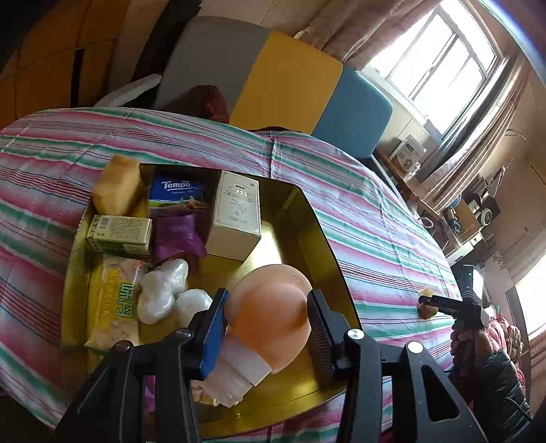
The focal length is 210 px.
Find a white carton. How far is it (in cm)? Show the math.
Pixel: (235, 226)
Edges: (213, 212), (260, 221)
Size in the image = sqrt((260 - 213)^2 + (221 - 212)^2) = 48 px
Actual size: about 5.1 cm
Distance from the camera = focal length * actual size / size in the image = 210 * 5.1 / 48 = 22.3 cm
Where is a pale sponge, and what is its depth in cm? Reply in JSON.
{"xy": [114, 191], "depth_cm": 16.9}
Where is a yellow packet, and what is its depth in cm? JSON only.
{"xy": [116, 320], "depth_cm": 13.1}
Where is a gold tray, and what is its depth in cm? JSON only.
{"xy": [292, 237], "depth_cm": 31.1}
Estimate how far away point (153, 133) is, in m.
0.330
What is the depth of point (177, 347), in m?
0.064
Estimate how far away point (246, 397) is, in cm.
15.8
